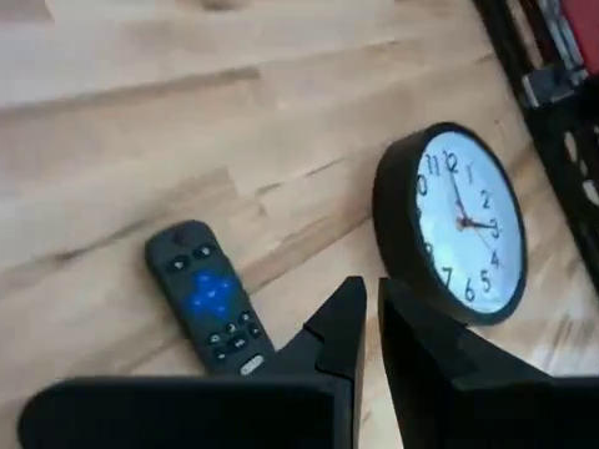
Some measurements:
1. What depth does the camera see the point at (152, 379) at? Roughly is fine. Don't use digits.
four centimetres
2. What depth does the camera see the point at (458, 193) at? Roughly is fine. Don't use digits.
forty-three centimetres
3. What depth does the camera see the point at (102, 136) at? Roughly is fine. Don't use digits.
twenty-eight centimetres
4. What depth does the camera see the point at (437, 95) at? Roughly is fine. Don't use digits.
fifty-six centimetres
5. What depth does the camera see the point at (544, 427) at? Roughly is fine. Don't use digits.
three centimetres
